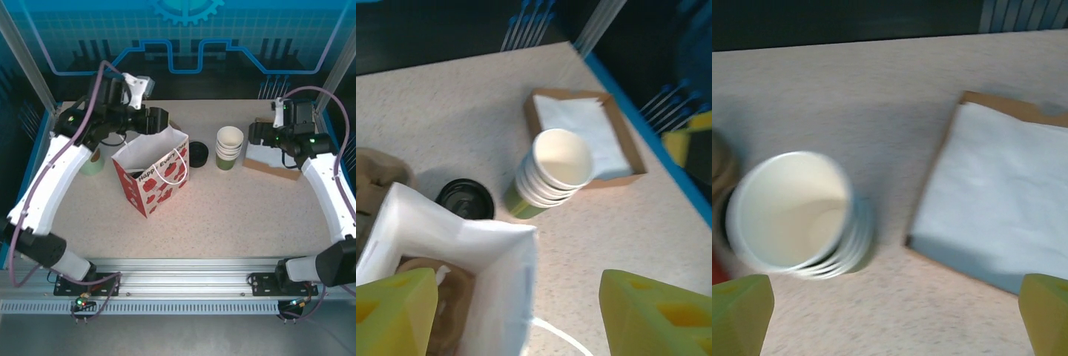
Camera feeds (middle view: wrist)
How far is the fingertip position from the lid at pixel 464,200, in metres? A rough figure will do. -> 0.36 metres
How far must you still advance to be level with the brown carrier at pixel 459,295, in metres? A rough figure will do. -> 0.21 metres
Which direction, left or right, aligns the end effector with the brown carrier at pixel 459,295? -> Left
